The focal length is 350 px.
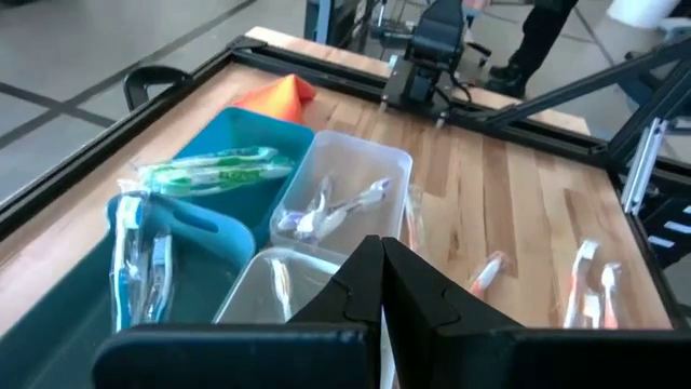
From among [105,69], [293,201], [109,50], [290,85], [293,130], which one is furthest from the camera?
[109,50]

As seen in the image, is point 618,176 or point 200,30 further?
point 200,30

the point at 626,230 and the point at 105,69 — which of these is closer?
the point at 626,230

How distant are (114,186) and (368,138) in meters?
0.359

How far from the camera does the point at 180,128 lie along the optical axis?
20.20 inches

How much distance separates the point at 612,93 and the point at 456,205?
3.383 m

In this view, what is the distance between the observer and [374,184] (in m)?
0.457

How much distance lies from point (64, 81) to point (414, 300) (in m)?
2.572

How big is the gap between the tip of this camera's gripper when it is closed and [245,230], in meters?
0.224

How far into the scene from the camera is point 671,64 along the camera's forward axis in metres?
0.516

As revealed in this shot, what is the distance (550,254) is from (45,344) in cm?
53.7

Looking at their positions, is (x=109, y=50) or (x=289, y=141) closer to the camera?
(x=289, y=141)

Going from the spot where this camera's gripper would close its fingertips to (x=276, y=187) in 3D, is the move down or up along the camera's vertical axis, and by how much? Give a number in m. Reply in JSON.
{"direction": "up", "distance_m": 0.031}

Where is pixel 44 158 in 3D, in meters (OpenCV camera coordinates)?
(-1.340, -0.173, 1.529)

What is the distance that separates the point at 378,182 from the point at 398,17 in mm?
2538

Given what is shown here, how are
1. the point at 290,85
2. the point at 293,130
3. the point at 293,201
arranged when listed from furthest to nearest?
the point at 290,85, the point at 293,130, the point at 293,201

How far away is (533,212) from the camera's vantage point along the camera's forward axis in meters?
0.508

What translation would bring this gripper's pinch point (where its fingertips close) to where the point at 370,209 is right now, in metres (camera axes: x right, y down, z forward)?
(0.019, -0.004, 0.325)

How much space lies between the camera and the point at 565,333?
3.5cm

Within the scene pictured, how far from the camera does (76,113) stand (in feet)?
5.826

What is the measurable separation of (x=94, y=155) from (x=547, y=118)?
0.770 meters

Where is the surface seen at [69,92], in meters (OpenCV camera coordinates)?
(-1.519, -0.573, 1.889)

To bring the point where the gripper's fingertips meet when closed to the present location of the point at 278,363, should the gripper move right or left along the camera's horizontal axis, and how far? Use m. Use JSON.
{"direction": "left", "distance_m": 0.017}

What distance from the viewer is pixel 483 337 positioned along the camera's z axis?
43 mm

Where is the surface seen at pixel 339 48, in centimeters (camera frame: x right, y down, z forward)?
(-4.7, -88.1, 205.9)

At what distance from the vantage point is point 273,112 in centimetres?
48.9

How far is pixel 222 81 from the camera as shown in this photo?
61.9 cm
